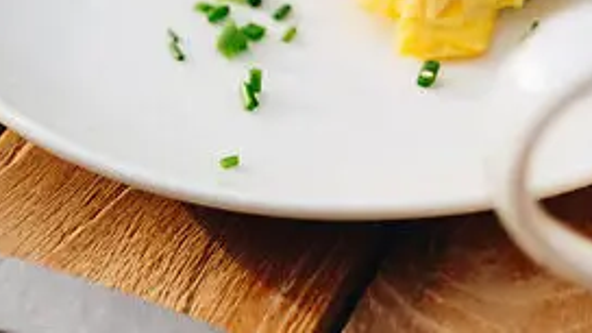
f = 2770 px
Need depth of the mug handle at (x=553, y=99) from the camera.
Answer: Around 57.1 cm
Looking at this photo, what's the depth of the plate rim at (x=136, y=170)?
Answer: Around 67.2 cm
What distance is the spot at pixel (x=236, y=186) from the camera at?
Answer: Around 67.4 cm
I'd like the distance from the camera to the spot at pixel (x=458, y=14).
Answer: Around 72.7 cm
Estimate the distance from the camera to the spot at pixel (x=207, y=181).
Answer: Around 67.3 cm
